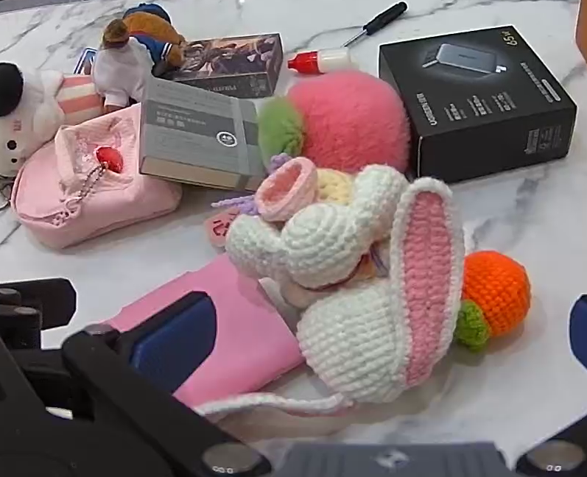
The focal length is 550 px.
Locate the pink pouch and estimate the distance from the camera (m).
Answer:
(96, 187), 0.336 m

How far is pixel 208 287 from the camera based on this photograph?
0.945ft

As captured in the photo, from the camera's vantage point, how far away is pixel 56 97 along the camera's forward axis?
37.6cm

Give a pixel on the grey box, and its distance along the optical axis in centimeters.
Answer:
(199,131), 34.5 centimeters

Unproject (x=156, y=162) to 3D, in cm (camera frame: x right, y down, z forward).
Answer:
(-8.1, -4.3, 31.6)

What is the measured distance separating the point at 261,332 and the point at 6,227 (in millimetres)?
238

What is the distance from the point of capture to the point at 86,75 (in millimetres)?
403

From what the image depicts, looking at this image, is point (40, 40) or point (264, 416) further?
point (40, 40)

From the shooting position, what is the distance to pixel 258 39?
429 mm

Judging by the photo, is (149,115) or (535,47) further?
(535,47)

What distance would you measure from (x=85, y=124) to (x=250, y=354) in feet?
0.677

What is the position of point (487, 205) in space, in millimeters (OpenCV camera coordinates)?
(116, -19, 317)

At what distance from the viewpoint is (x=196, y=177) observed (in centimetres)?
33.1

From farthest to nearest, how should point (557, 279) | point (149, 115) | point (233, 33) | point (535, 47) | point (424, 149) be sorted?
point (233, 33) → point (535, 47) → point (149, 115) → point (424, 149) → point (557, 279)

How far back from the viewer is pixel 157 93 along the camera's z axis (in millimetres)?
350

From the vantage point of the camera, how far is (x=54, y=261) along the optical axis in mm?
351

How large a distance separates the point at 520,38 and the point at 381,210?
20.5 cm

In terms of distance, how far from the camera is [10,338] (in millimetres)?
154

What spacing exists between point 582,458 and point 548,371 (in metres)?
0.214
